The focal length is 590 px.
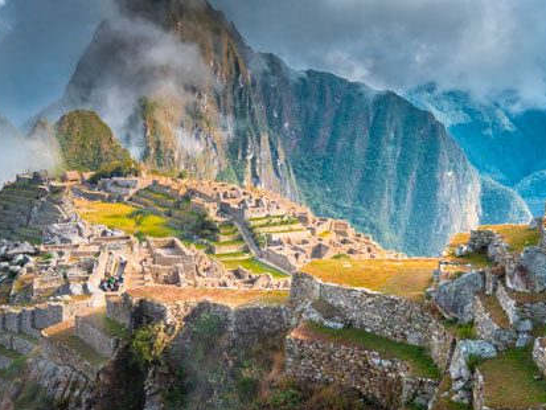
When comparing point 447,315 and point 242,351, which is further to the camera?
point 242,351

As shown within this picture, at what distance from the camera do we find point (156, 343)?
952 inches

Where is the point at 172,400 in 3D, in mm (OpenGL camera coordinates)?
(-3996, -7636, -22548)

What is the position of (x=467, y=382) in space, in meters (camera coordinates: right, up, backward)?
(4.45, -4.18, -14.13)

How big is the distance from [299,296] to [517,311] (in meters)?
8.13

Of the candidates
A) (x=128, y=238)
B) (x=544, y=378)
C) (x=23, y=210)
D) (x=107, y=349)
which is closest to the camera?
(x=544, y=378)

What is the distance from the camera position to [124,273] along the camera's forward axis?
41.5 m

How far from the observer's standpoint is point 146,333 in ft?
80.5

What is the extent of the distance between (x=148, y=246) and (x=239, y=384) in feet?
109

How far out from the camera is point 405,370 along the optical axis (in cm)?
1662

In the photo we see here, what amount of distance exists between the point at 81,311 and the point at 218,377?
44.6 ft

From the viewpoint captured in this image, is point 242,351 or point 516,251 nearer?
point 516,251

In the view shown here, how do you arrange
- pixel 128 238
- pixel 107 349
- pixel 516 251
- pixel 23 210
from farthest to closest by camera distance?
pixel 23 210
pixel 128 238
pixel 107 349
pixel 516 251

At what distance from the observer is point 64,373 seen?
88.7ft

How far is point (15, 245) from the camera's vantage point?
177ft

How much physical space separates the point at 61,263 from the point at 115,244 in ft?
30.6

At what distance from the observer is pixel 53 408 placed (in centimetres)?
2581

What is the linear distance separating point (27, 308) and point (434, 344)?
1008 inches

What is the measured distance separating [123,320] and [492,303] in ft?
56.8

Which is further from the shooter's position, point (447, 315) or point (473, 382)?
point (447, 315)

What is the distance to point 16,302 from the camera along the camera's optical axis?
3656 centimetres

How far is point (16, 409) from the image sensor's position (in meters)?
28.0

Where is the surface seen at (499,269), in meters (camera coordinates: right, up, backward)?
(6.30, -1.85, -17.27)
